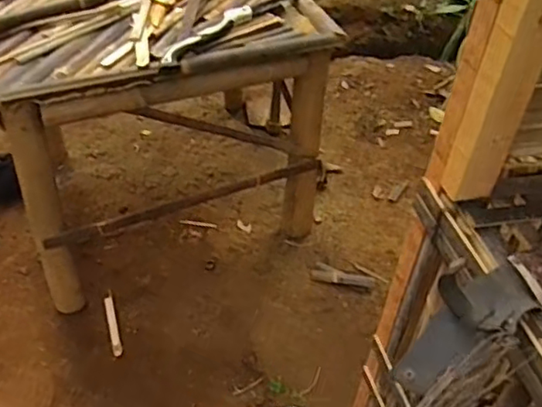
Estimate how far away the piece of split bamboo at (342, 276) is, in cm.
165.9
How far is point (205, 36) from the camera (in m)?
1.31
